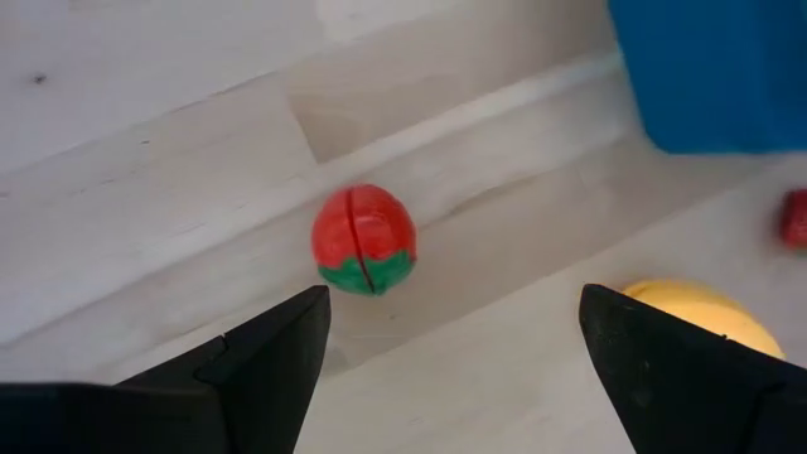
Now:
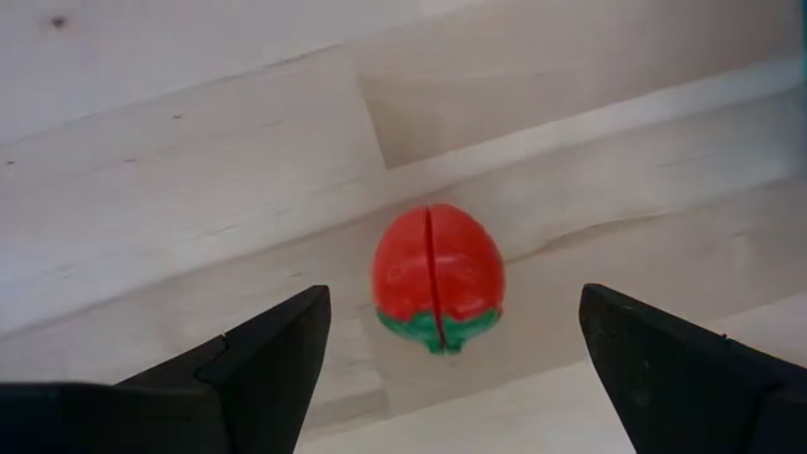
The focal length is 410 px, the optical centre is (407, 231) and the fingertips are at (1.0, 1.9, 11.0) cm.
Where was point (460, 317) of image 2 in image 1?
[377, 258]
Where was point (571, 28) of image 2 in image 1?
[448, 43]
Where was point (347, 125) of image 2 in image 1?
[283, 134]
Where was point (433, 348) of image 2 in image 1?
[364, 291]
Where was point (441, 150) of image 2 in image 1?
[360, 145]
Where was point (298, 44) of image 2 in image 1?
[238, 76]
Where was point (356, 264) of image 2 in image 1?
[302, 241]
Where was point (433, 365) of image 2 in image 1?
[374, 319]
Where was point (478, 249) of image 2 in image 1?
[390, 211]
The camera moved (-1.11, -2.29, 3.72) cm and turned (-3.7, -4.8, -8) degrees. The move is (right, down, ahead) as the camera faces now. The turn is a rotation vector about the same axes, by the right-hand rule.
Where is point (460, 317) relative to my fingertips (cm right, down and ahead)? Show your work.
Same point in image 1: (377, 258)
Lens distortion: small
Without the rotation = (377, 258) rotated by (3.7, 4.8, 8) degrees = (410, 229)
Parallax in y = 229 - 317 = -88 px
Pixels from centre = 229 - 231 = -2 px
Depth = (focal length × move down - pixels from centre × move ahead) / parallax = (410 × (-2.29) - (-2) × 3.72) / (-88) = (-938.9 - (-7.44)) / (-88) = -931.46 / (-88) = 10.6 cm
Right of the camera = (x - centre x) × depth / focal length = (460 - 407) × 10.6 / 410 = 1.4 cm
Down from the camera = (y - centre y) × depth / focal length = (317 - 231) × 10.6 / 410 = 2.2 cm
From the fingertips = (right, down, depth) - fingertips = (1.4, 2.2, 10.6) - (1.0, 1.9, 11.0) = (0.4, 0.3, -0.4) cm
Is that point where the fingertips would close? yes
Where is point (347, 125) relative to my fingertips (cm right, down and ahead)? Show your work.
Same point in image 1: (283, 134)
Lens distortion: small
Without the rotation = (283, 134) rotated by (3.7, 4.8, 8) degrees = (334, 94)
Parallax in y = 94 - 125 = -31 px
Pixels from centre = 94 - 231 = -137 px
Depth = (focal length × move down - pixels from centre × move ahead) / parallax = (410 × (-2.29) - (-137) × 3.72) / (-31) = (-938.9 - (-509.64)) / (-31) = -429.26 / (-31) = 13.8 cm
Right of the camera = (x - centre x) × depth / focal length = (347 - 407) × 13.8 / 410 = -2.0 cm
Down from the camera = (y - centre y) × depth / focal length = (125 - 231) × 13.8 / 410 = -3.6 cm
From the fingertips = (right, down, depth) - fingertips = (-2.0, -3.6, 13.8) - (1.0, 1.9, 11.0) = (-3.0, -5.5, 2.8) cm
Is that point where the fingertips would close? no
